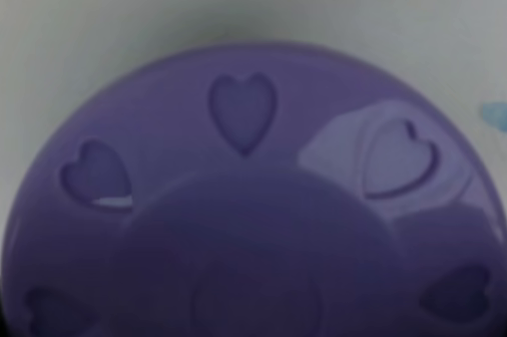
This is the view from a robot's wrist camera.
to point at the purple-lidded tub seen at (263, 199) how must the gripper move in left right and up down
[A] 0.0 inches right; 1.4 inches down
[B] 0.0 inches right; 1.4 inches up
B
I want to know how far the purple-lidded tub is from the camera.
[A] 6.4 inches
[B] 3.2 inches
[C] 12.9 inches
B
